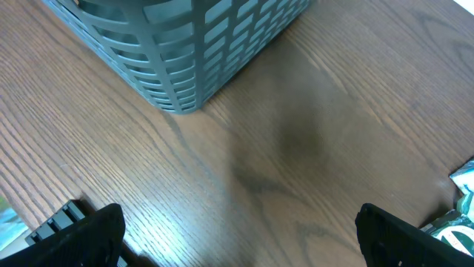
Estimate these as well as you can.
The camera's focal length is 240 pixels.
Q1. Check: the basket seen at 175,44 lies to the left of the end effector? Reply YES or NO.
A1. YES

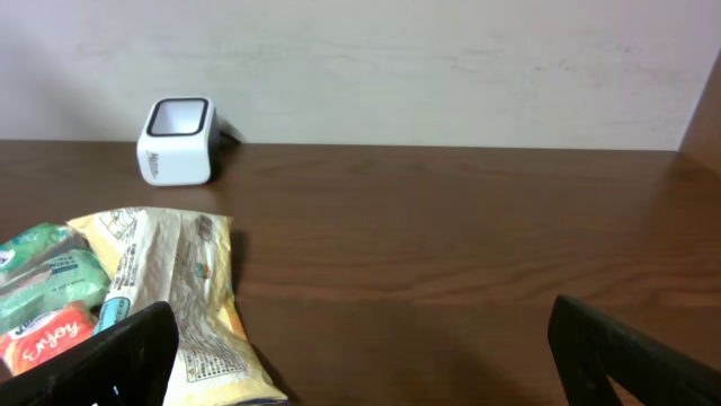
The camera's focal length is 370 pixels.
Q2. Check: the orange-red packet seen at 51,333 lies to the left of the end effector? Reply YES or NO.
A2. YES

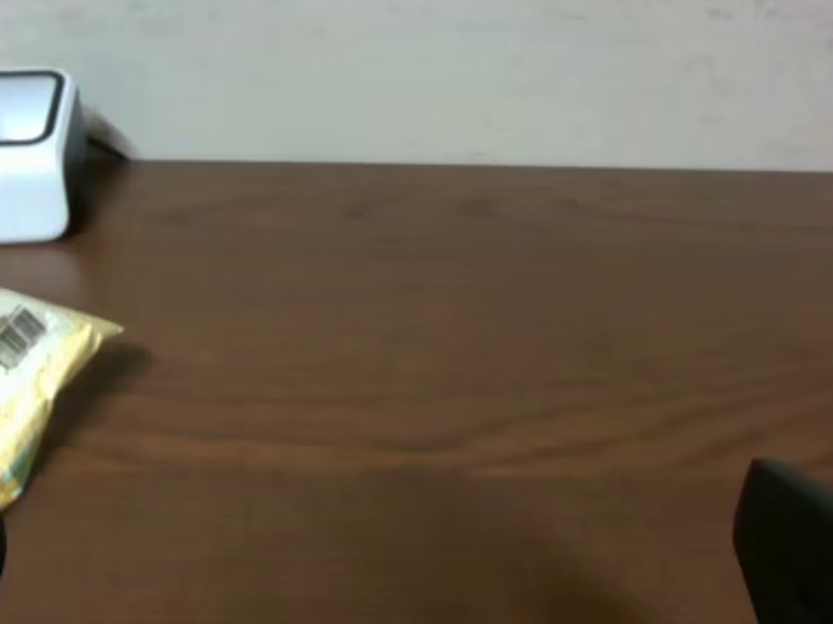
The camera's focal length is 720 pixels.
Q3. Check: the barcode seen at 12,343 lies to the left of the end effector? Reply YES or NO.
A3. YES

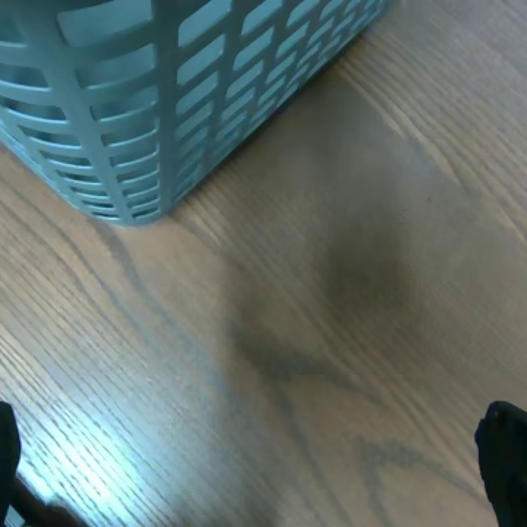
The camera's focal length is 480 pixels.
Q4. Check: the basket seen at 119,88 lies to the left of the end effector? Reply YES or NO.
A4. YES

